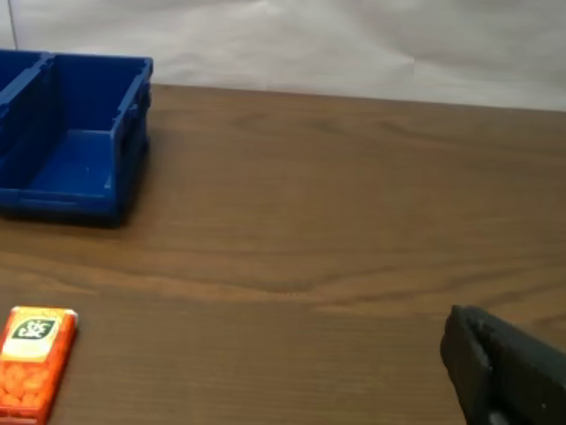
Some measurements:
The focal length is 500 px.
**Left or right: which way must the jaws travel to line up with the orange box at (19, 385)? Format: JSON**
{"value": "left"}

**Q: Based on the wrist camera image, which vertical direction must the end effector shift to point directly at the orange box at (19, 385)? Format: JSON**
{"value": "down"}

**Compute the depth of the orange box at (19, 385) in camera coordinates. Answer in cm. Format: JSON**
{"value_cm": 25.0}

